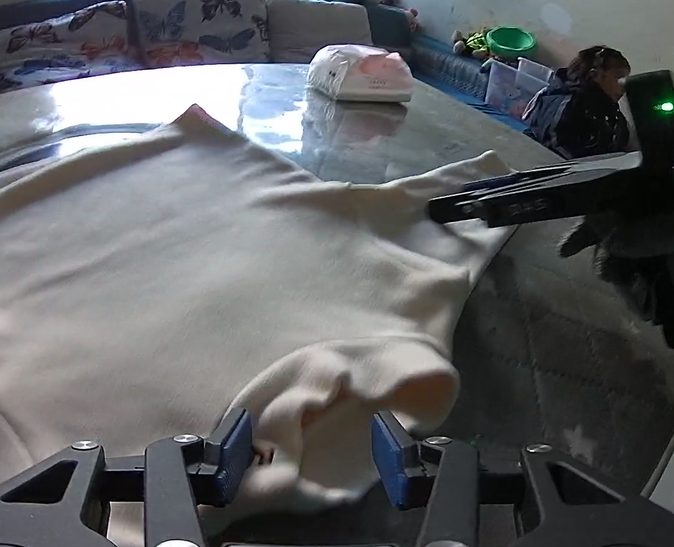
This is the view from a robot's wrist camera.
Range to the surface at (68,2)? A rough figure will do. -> The camera is 1.36 metres from the surface at (68,2).
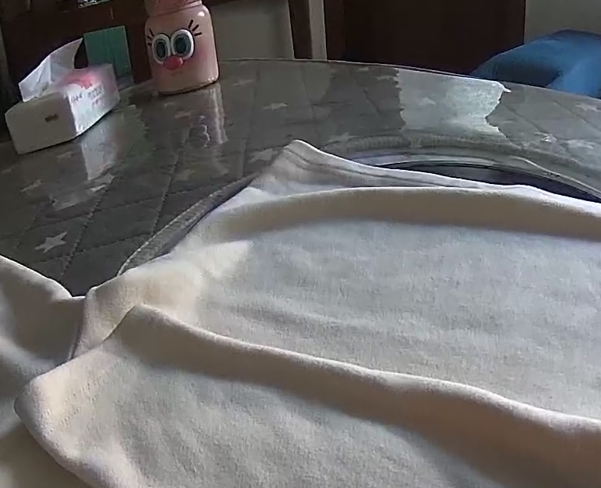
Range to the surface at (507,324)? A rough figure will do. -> The camera is 0.23 metres from the surface at (507,324).
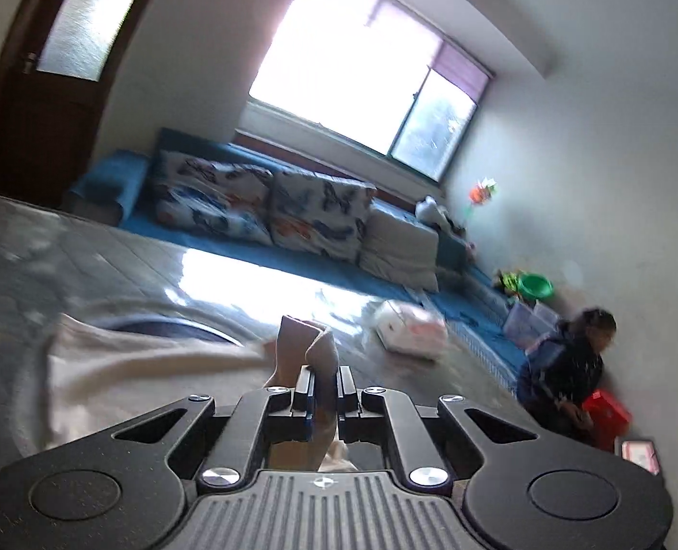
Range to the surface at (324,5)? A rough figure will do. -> The camera is 2.25 metres from the surface at (324,5).
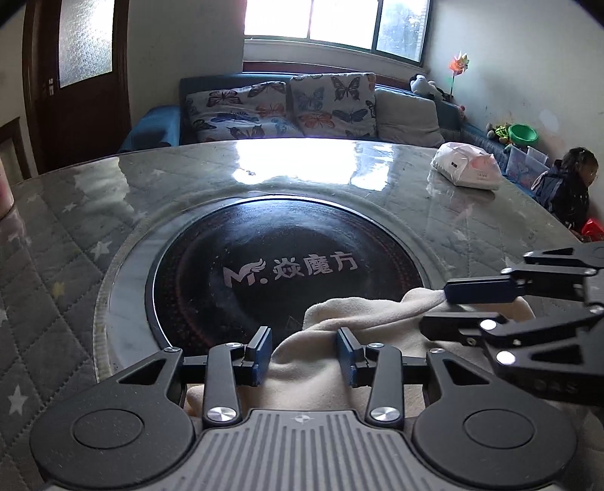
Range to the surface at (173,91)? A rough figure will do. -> The camera is 1.41 metres from the surface at (173,91).
